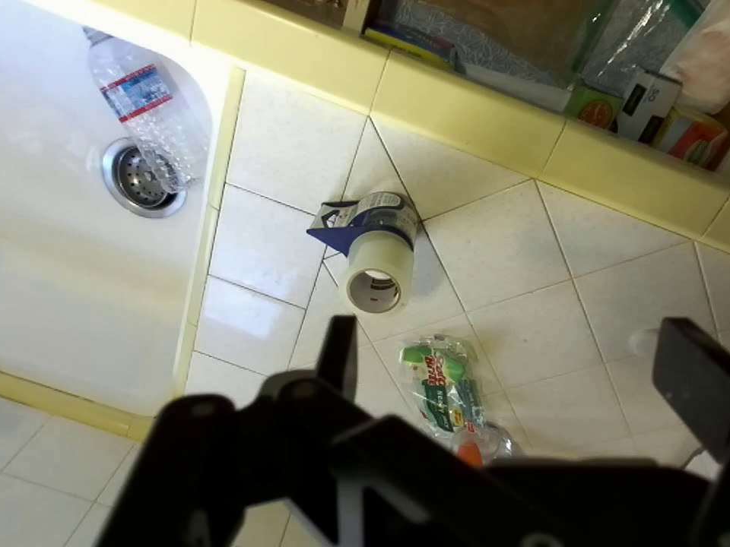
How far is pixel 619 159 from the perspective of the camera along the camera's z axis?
0.448 metres

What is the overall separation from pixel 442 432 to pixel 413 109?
1.132 feet

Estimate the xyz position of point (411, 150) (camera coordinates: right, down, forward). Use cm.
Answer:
(4.1, -10.7, 48.4)

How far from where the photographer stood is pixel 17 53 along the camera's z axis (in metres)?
0.699

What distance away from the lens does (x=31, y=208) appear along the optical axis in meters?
0.813

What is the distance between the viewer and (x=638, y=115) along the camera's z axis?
1.833ft

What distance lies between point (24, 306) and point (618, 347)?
77.2 centimetres

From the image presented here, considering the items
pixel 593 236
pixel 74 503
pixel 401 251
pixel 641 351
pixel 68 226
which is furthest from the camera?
pixel 68 226

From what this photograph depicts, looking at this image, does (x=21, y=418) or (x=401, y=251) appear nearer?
(x=401, y=251)

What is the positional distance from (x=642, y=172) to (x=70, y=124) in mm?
682

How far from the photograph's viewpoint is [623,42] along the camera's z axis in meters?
0.547

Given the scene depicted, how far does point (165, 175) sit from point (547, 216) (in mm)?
463

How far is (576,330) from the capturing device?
54.2 centimetres

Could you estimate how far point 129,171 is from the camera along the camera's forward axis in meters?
0.770

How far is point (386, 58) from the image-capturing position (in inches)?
17.67

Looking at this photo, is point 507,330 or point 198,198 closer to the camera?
point 507,330

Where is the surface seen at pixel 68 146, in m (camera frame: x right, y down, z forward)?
(-0.388, -0.167, 0.758)

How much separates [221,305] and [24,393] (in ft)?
1.080

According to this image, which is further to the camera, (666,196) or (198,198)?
(198,198)

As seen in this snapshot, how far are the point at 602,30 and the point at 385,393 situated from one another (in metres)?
0.446

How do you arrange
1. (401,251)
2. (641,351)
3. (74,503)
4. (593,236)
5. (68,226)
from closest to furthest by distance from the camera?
(401,251) < (593,236) < (641,351) < (74,503) < (68,226)

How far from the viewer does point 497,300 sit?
1.777ft

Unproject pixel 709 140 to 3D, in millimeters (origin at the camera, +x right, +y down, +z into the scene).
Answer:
(355, -138, 555)
